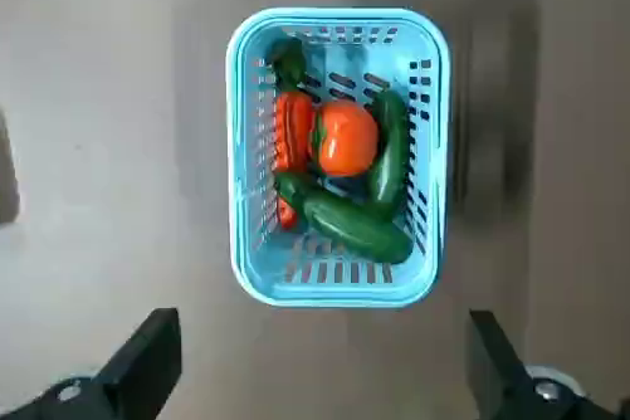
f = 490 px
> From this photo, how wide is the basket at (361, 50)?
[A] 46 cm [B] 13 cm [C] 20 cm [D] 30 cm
[C] 20 cm
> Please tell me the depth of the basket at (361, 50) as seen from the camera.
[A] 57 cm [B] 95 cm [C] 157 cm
[A] 57 cm
